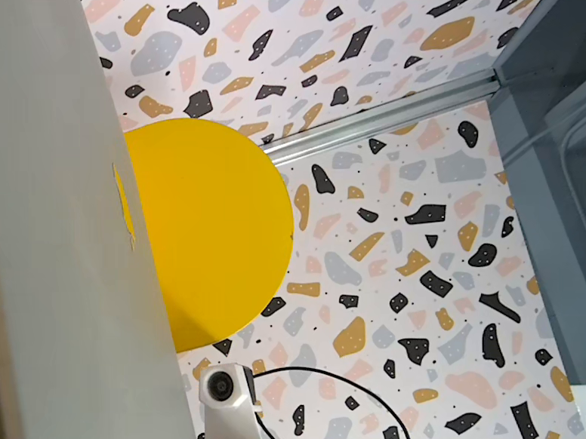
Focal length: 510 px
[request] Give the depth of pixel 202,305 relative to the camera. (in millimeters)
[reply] 422 mm
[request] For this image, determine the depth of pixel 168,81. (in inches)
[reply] 23.2 in
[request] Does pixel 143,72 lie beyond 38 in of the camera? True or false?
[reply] False
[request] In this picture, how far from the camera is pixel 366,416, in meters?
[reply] 0.768 m
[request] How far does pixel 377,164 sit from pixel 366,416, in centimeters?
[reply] 34.7 cm
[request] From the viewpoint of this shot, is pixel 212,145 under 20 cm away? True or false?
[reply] False
